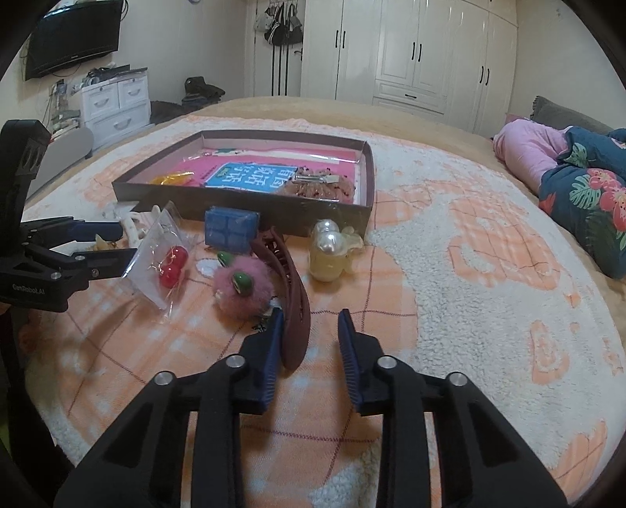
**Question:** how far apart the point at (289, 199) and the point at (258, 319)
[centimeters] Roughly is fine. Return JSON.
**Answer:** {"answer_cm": 10}

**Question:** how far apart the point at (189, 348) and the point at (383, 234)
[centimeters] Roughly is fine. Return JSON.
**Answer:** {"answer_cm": 19}

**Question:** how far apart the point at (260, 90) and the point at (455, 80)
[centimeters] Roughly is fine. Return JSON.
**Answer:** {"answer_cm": 251}

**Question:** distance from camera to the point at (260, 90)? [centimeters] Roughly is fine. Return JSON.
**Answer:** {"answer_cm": 272}

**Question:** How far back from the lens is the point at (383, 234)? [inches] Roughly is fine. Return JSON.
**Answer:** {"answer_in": 9}

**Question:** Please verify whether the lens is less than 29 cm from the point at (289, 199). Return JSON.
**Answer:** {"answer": true}

